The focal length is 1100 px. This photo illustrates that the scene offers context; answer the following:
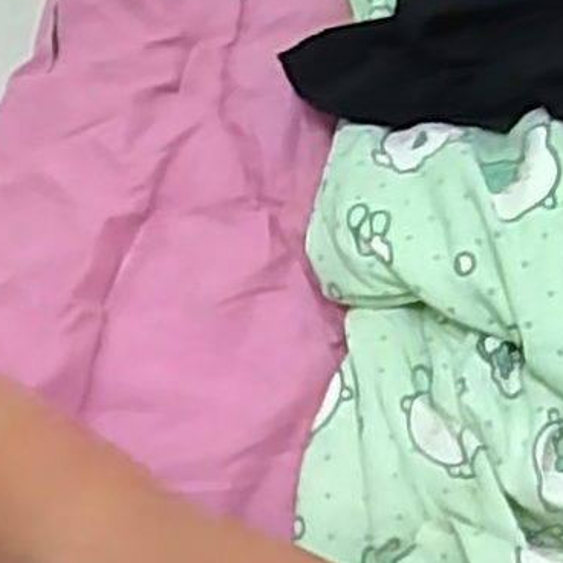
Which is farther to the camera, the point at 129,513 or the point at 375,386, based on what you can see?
the point at 375,386

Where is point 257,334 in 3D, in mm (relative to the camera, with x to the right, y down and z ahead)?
(-11, 26, 540)

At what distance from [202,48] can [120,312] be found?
16.6cm

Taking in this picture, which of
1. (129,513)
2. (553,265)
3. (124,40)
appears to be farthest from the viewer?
(124,40)

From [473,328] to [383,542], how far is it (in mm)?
103

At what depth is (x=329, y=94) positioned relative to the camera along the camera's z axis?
1.872ft

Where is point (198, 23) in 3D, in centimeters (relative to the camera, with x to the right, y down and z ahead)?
(-4.6, -14.2, 62.4)

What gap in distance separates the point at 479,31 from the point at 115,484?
0.37m

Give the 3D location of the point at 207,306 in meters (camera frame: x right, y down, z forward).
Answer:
(-0.036, 0.013, 0.542)

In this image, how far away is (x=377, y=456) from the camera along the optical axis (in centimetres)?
49.0

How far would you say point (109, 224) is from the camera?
0.56 meters

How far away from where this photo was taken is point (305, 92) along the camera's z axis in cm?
57.9

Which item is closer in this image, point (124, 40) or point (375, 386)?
point (375, 386)

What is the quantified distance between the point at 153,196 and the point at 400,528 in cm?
21.4

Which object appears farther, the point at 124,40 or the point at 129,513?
the point at 124,40

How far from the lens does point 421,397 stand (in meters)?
0.51

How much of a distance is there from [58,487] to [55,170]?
33.8 cm

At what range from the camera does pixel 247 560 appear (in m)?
0.27

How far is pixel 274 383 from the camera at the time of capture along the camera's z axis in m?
0.53

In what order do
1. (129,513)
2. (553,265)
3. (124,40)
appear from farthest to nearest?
(124,40), (553,265), (129,513)

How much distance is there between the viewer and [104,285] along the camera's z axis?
0.55 meters

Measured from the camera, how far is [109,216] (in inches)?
22.04

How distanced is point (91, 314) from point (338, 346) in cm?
12.2
